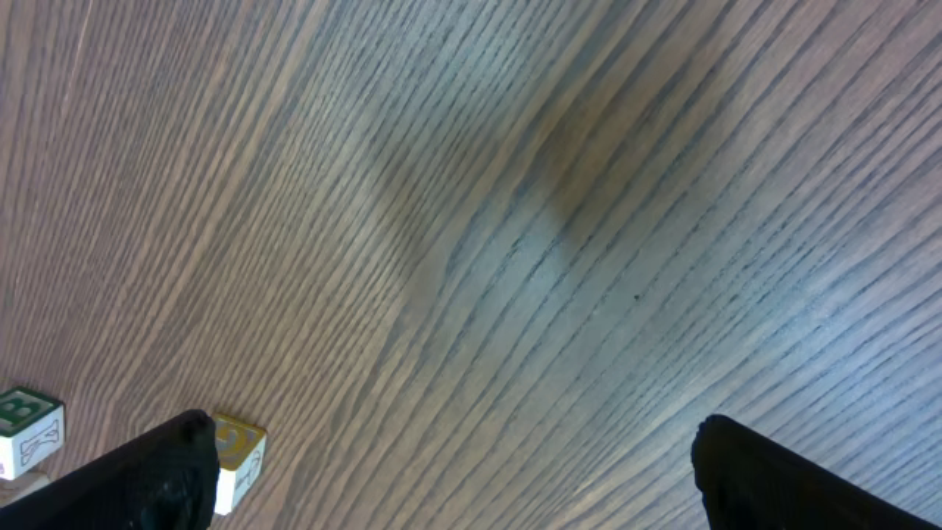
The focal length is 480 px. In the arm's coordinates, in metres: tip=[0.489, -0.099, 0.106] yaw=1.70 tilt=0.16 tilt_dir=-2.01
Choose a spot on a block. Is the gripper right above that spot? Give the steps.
Block: at (31, 411)
Spot straight below the gripper: (503, 259)
Offset right in the picture: about -0.254 m
Offset up in the picture: about -0.099 m
Picture right, in the arm's axes = (cos(yaw), sin(yaw)) = (cos(1.70), sin(1.70)) = (-0.129, 0.992)
Picture up, in the arm's axes = (-sin(yaw), cos(yaw)) = (-0.992, -0.129)
Move = offset right * picture right + offset up * picture up = -0.254 * (-0.129, 0.992) + (-0.099) * (-0.992, -0.129) = (0.131, -0.239) m
Goal = tip + move = (0.489, -0.099) + (0.131, -0.239) = (0.620, -0.338) m
Length of the move = sqrt(0.131^2 + (-0.239)^2) = 0.273 m
Lined up (within 0.02 m)? 0.273 >= 0.02, so no
